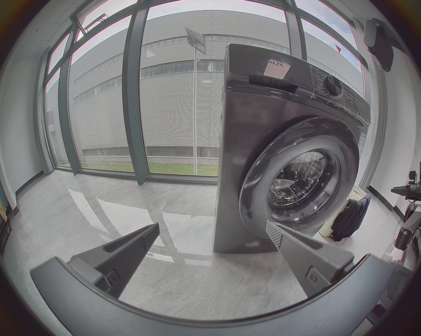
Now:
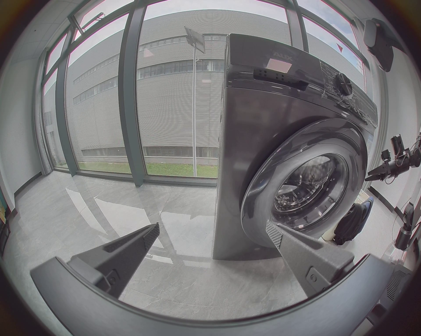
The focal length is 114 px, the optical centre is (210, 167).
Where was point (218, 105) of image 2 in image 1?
[218, 106]
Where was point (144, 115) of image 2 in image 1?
[145, 115]
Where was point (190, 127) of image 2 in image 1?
[190, 127]
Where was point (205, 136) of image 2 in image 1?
[206, 137]
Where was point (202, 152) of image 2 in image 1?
[202, 152]
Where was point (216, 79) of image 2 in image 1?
[217, 79]
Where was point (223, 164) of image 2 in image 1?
[223, 159]
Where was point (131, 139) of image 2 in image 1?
[134, 138]
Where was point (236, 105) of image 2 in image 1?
[234, 107]
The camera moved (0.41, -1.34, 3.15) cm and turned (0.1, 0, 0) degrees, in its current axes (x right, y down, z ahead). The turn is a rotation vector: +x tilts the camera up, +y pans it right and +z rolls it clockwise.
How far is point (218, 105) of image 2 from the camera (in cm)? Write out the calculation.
Same point in image 1: (218, 106)
Lens distortion: too large to triangulate
Depth ~ 84.2 cm
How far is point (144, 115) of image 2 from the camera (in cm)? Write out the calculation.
Same point in image 1: (145, 115)
Lens distortion: too large to triangulate
Depth ~ 89.4 cm
